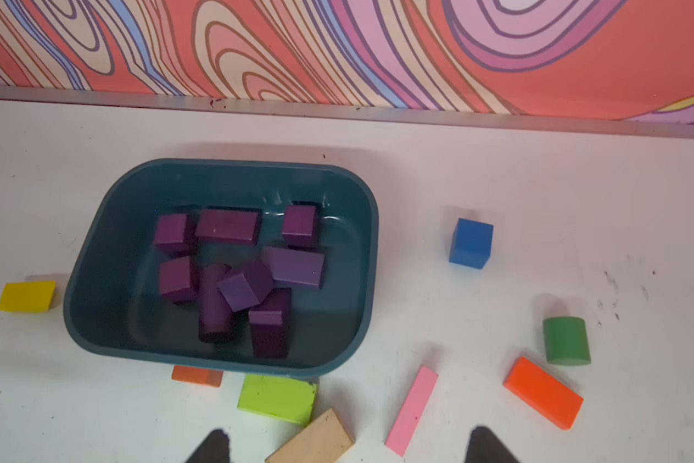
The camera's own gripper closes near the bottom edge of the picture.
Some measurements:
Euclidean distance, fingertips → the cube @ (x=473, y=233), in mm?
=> around 259 millimetres
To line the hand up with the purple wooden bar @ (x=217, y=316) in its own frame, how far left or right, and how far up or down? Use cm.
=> left: 11.3 centimetres, down: 10.8 centimetres
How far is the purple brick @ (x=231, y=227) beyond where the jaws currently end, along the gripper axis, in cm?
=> around 26.7 centimetres
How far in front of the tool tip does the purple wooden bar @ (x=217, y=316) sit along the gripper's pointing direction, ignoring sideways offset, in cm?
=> around 19.2 centimetres
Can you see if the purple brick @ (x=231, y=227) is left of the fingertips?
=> yes
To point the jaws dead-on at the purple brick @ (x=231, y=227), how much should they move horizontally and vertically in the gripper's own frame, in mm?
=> left: 117 millimetres, down: 65 millimetres
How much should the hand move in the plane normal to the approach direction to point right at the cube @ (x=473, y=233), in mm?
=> right: 108 millimetres, down: 53 millimetres
